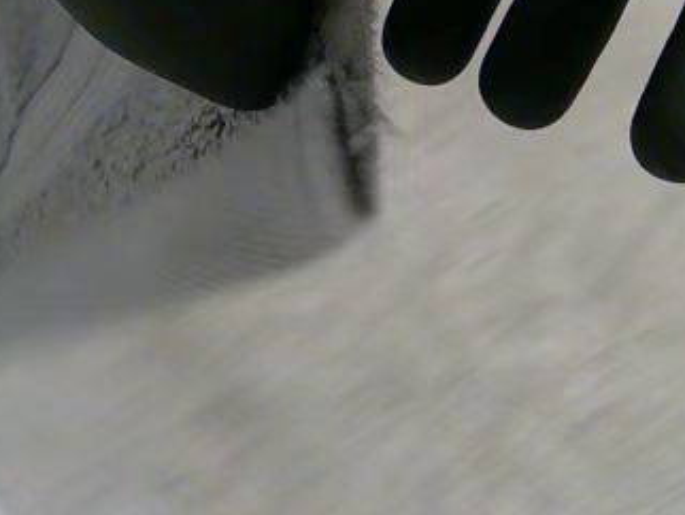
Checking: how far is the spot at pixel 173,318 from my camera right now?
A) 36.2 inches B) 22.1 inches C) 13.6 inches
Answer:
B) 22.1 inches
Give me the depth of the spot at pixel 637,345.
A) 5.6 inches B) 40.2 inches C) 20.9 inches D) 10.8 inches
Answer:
C) 20.9 inches
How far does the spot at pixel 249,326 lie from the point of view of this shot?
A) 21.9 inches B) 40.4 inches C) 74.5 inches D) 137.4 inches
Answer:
A) 21.9 inches
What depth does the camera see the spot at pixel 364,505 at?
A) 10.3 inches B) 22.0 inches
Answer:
B) 22.0 inches
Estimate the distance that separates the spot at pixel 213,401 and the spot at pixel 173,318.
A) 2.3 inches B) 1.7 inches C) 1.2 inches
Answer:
A) 2.3 inches
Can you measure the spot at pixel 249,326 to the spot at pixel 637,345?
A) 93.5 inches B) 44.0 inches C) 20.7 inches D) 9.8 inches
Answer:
D) 9.8 inches
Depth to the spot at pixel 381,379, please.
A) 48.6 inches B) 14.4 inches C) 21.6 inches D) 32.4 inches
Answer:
C) 21.6 inches
